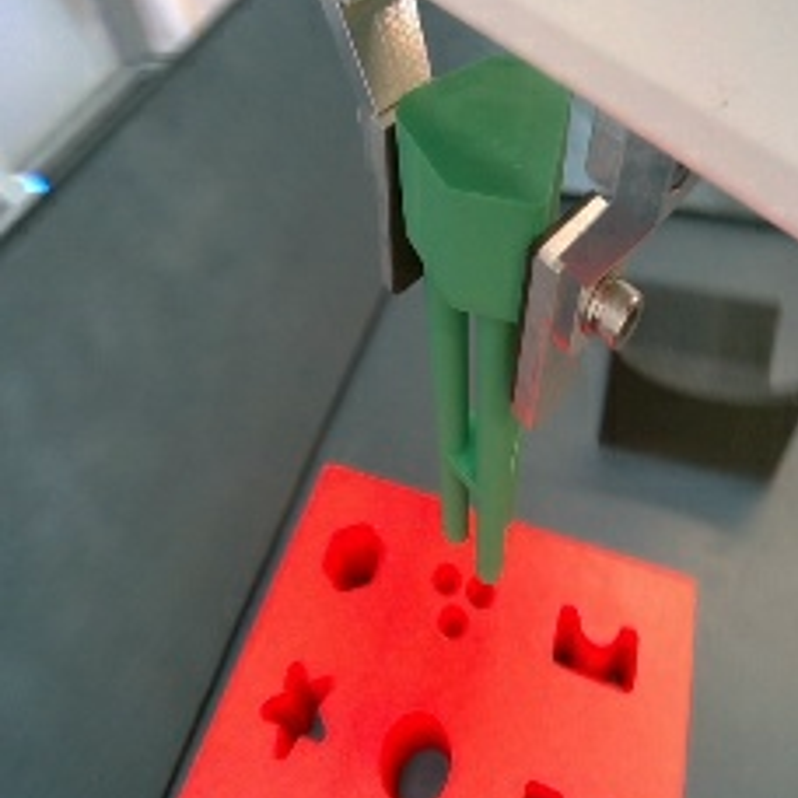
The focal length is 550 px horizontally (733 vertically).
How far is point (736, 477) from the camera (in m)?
0.385
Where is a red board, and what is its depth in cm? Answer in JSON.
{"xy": [554, 698], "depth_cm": 27.7}
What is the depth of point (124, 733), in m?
0.309
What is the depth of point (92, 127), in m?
0.766
